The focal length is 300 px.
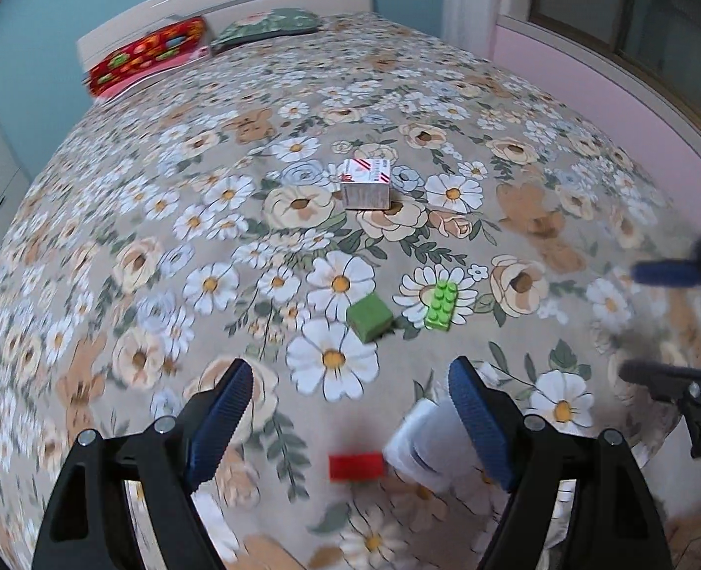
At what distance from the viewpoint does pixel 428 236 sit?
330mm

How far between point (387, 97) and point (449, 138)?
19.5 cm

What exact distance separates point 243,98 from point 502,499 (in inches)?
33.96

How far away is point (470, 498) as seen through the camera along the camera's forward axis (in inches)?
7.10

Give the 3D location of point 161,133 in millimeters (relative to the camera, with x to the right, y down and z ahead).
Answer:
(-464, -369, 566)

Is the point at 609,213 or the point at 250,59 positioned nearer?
the point at 609,213

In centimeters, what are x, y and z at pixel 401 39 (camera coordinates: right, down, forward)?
(20.4, -99.0, 90.7)

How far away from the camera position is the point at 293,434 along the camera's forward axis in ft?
0.73

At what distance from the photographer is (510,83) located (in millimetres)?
631

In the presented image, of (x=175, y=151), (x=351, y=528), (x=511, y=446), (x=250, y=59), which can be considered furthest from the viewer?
(x=250, y=59)

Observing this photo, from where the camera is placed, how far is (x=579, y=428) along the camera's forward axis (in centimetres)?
19.0

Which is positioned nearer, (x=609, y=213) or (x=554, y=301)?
(x=554, y=301)

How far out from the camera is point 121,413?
0.23 m

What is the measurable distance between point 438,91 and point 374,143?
305 millimetres

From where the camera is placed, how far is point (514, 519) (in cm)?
4.1

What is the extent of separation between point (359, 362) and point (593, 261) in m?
0.32

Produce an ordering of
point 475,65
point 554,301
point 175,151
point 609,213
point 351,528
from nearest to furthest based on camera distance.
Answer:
point 351,528
point 554,301
point 609,213
point 175,151
point 475,65

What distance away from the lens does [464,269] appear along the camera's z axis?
30.1 centimetres

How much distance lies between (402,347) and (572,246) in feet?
0.86

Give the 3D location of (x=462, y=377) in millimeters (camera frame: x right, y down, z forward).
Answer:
(42, 34, 103)

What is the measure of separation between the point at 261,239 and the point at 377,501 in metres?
0.29

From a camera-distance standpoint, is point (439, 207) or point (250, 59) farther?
point (250, 59)

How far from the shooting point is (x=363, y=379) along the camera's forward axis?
248 mm
